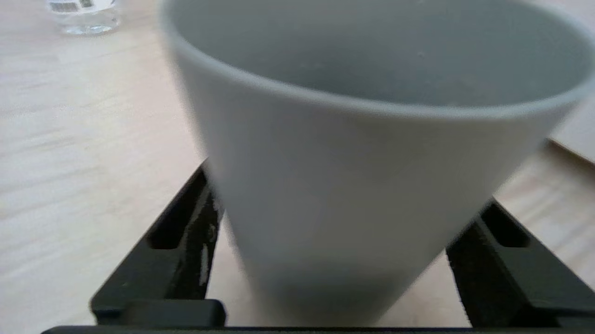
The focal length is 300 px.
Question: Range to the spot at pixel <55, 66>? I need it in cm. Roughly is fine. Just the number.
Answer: 29

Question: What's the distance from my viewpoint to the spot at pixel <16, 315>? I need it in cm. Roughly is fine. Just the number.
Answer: 12

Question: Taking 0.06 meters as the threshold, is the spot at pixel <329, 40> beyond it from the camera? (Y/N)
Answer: Y

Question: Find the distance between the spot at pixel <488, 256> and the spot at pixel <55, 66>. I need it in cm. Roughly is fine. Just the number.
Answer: 38

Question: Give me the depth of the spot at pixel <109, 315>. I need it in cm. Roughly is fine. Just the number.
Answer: 7

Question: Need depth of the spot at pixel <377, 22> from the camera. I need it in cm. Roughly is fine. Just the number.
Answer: 10

